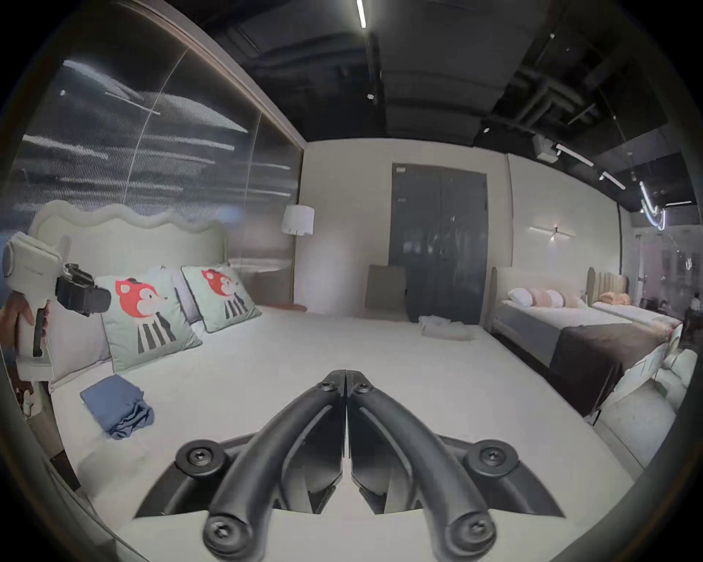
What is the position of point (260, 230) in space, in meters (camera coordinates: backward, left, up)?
(-2.142, 1.021, 0.576)

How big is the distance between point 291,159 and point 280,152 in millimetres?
320

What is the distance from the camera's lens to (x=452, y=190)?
8.461 ft

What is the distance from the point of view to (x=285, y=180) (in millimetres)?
2533

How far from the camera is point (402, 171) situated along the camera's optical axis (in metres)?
2.663

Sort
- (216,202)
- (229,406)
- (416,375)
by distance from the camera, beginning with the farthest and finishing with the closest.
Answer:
(216,202)
(416,375)
(229,406)

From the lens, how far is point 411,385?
0.596 meters

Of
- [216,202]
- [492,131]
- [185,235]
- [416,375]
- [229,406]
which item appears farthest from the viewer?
[492,131]

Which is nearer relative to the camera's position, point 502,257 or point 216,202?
point 216,202

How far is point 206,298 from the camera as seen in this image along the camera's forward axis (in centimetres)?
92.5

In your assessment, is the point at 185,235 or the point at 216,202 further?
the point at 216,202

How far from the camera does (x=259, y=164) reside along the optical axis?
6.290ft

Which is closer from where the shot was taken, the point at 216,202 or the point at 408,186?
the point at 216,202

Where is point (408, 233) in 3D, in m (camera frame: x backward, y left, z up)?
(-2.750, -0.784, 0.674)

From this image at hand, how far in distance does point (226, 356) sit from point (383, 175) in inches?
113.62

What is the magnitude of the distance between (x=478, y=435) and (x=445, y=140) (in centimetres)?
343.6

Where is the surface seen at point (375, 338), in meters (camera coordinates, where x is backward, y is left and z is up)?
(-1.006, -0.117, -0.279)

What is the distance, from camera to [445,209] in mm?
2629

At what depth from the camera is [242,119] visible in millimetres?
1451

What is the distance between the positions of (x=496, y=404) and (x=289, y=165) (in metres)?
3.197

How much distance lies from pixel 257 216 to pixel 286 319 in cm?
142.2

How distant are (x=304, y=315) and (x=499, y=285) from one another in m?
2.550

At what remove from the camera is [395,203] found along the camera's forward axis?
8.964ft
